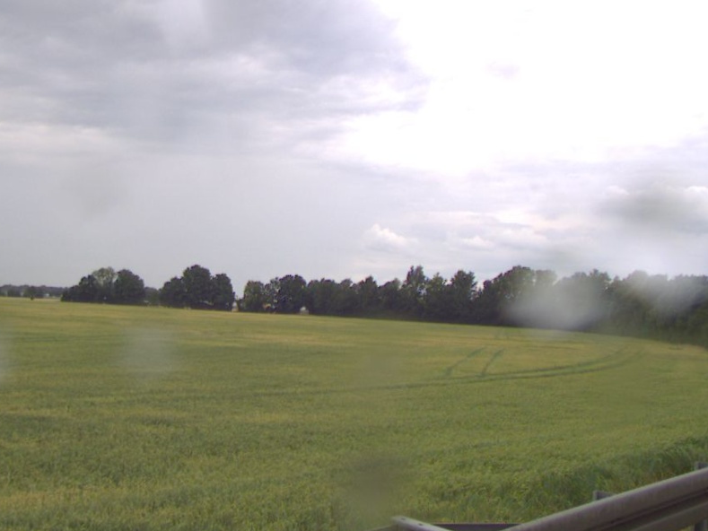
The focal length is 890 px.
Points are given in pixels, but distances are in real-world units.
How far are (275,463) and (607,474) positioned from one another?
4964 millimetres

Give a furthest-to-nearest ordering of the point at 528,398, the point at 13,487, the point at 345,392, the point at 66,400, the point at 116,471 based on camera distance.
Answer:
the point at 528,398 → the point at 345,392 → the point at 66,400 → the point at 116,471 → the point at 13,487

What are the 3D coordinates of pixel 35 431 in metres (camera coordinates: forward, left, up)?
(15.32, 5.74, -2.89)

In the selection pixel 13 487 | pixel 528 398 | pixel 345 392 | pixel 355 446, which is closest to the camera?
pixel 13 487

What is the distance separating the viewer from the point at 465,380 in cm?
4008

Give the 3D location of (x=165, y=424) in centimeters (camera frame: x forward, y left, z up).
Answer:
(1798, 389, -317)

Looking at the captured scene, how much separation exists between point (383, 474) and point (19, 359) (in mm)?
26164

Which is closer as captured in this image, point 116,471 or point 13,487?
point 13,487

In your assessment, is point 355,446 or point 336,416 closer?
point 355,446

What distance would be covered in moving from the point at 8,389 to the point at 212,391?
6289 mm

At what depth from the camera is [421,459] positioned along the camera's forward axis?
49.4 feet

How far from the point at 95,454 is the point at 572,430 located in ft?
38.9

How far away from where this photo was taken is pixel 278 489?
448 inches

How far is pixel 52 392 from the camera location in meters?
23.2

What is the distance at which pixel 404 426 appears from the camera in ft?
68.3

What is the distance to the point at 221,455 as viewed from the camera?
15.1m

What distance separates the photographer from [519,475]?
1300 centimetres

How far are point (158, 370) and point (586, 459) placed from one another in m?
22.1

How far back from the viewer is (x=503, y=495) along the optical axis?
40.2 ft

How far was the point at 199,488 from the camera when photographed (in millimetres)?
11254

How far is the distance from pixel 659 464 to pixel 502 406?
1091cm

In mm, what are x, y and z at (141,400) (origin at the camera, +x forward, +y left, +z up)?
(22775, 5561, -3410)
